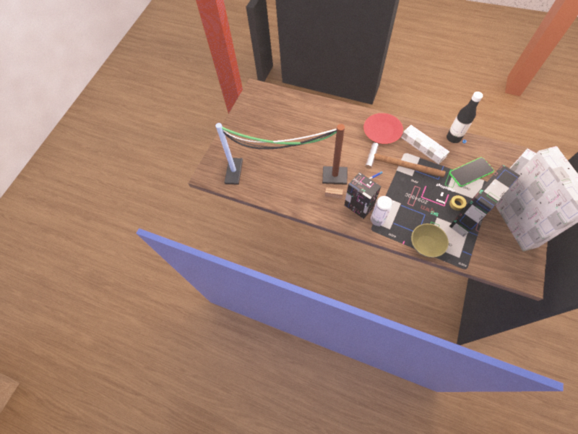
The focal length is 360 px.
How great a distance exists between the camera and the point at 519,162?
1.23 meters

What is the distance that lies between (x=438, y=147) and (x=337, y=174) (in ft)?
1.34

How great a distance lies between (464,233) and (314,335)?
0.88 m

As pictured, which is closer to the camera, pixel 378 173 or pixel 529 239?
pixel 529 239

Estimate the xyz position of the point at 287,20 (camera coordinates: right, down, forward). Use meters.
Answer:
(-0.012, -1.309, 2.381)

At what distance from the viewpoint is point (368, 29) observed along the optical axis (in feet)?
7.29

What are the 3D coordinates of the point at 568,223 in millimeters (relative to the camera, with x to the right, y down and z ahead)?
(810, 18, 1032)

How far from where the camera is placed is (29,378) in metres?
1.99

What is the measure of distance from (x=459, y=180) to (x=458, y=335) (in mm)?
1051

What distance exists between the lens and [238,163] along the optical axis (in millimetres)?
1432

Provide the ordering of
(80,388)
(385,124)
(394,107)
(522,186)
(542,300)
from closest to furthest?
(522,186), (542,300), (385,124), (80,388), (394,107)

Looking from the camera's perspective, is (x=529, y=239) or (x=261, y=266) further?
(x=261, y=266)

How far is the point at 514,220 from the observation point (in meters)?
1.23

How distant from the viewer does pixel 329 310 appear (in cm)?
114.3

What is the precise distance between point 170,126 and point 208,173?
5.023 ft

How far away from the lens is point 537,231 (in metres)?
1.14

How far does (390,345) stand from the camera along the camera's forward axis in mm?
1261

